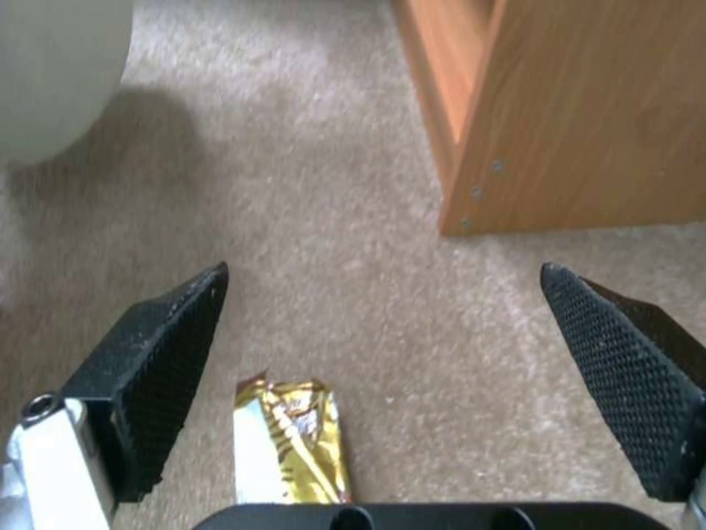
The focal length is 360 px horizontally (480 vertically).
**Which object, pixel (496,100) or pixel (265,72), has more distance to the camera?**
pixel (265,72)

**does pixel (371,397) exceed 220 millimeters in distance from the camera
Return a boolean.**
true

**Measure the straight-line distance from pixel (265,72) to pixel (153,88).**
174 millimeters

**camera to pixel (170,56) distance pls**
589 millimeters

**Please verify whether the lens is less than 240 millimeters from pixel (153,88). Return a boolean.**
false

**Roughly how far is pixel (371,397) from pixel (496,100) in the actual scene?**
242 millimeters

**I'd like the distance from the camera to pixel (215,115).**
545 millimeters

